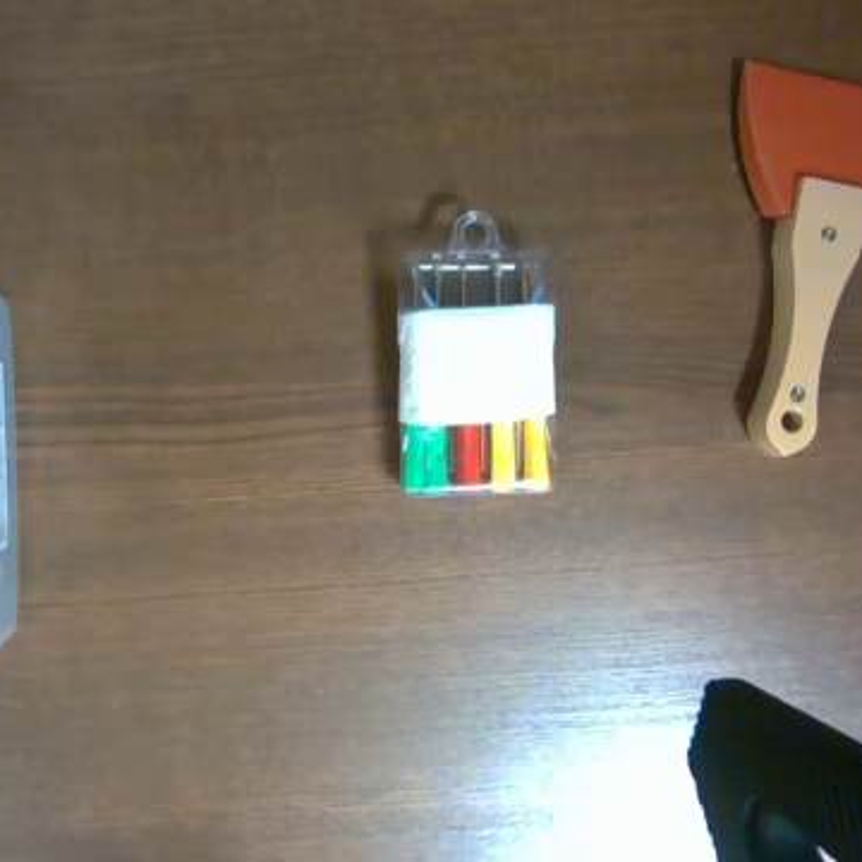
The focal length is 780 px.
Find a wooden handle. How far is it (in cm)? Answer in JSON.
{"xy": [815, 252], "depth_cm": 36.1}
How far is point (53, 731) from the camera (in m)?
0.366
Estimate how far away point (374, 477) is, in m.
0.371
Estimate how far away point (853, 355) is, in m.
0.378
